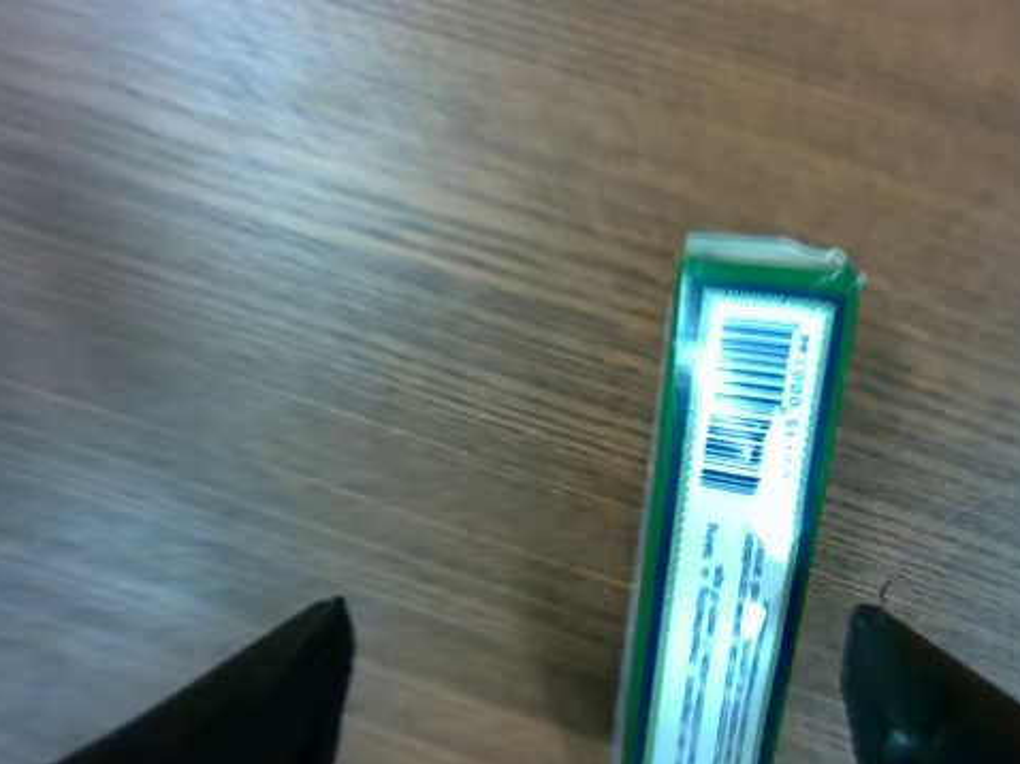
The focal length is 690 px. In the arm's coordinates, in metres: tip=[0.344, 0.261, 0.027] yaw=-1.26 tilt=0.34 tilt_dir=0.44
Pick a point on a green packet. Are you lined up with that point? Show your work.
Green packet: pixel (767, 291)
Where the gripper would land: (606, 545)
Offset right in the image: about 0.021 m
Offset up in the image: about 0.047 m
Image right, in the arm's axes = (cos(yaw), sin(yaw)) = (cos(-1.26), sin(-1.26)) = (0.306, -0.952)
Image up, in the arm's axes = (-sin(yaw), cos(yaw)) = (0.952, 0.306)
Move = offset right * image right + offset up * image up = 0.021 * (0.306, -0.952) + 0.047 * (0.952, 0.306) = (0.051, -0.006) m
New position = tip + move = (0.344, 0.261) + (0.051, -0.006) = (0.395, 0.255) m
Length of the move = sqrt(0.051^2 + (-0.006)^2) = 0.051 m
Lined up (within 0.02 m)? 0.051 >= 0.02, so no
